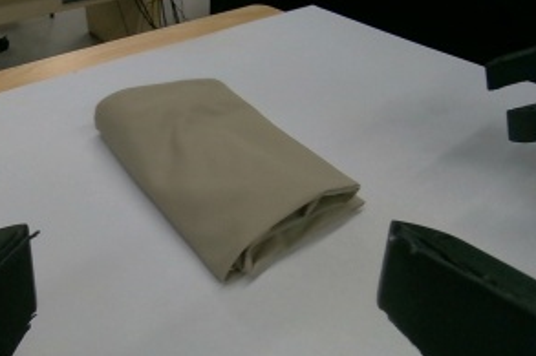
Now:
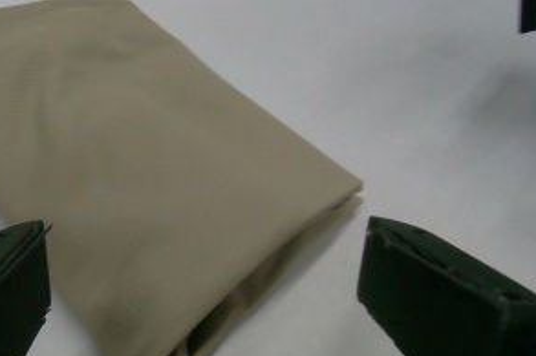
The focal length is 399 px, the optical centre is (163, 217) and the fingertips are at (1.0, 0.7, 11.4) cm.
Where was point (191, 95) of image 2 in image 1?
[257, 134]
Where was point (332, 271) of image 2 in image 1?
[344, 240]
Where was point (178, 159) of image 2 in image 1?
[248, 164]
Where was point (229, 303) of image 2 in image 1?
[275, 240]
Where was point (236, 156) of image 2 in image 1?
[281, 164]
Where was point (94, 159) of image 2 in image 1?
[203, 163]
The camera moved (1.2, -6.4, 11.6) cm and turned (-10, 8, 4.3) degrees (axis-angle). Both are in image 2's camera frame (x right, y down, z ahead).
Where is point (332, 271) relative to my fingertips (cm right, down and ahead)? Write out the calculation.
Match in image 1: (344, 240)
Lens distortion: small
With the camera's turn undone = (344, 240) rotated by (10, -8, -4.3) degrees = (280, 160)
Parallax in y = 160 - 271 = -111 px
Pixels from centre = 160 - 217 = -57 px
Depth = (focal length × move down - pixels from centre × move ahead) / parallax = (399 × (-6.4) - (-57) × 11.6) / (-111) = (-2553.6 - (-661.2)) / (-111) = -1892.4 / (-111) = 17.0 cm
Right of the camera = (x - centre x) × depth / focal length = (332 - 163) × 17.0 / 399 = 7.2 cm
Down from the camera = (y - centre y) × depth / focal length = (271 - 217) × 17.0 / 399 = 2.3 cm
From the fingertips = (right, down, depth) - fingertips = (7.2, 2.3, 17.0) - (1.0, 0.7, 11.4) = (6.2, 1.6, 5.6) cm
Between the fingers? no
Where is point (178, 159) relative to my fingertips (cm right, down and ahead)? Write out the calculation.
Match in image 1: (248, 164)
Lens distortion: small
With the camera's turn undone = (248, 164) rotated by (10, -8, -4.3) degrees = (186, 88)
Parallax in y = 88 - 159 = -71 px
Pixels from centre = 88 - 217 = -129 px
Depth = (focal length × move down - pixels from centre × move ahead) / parallax = (399 × (-6.4) - (-129) × 11.6) / (-71) = (-2553.6 - (-1496.4)) / (-71) = -1057.2 / (-71) = 14.9 cm
Right of the camera = (x - centre x) × depth / focal length = (178 - 163) × 14.9 / 399 = 0.6 cm
Down from the camera = (y - centre y) × depth / focal length = (159 - 217) × 14.9 / 399 = -2.2 cm
From the fingertips = (right, down, depth) - fingertips = (0.6, -2.2, 14.9) - (1.0, 0.7, 11.4) = (-0.4, -2.9, 3.5) cm
Between the fingers? no
